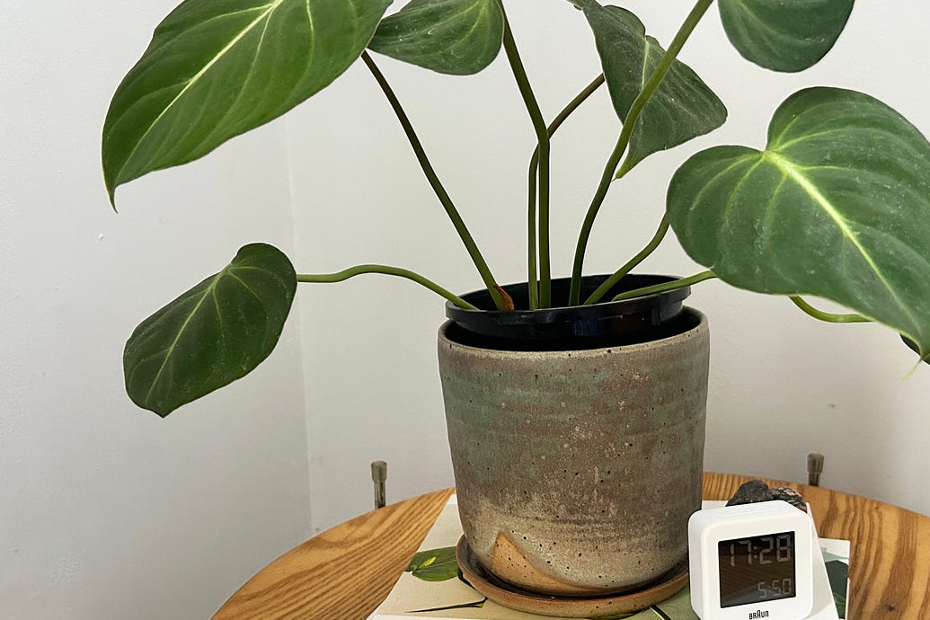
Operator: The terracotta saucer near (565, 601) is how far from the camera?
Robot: 66.9 centimetres
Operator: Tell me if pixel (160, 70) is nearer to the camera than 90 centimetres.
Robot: yes
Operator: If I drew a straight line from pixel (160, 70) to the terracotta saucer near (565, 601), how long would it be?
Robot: 33.3 centimetres
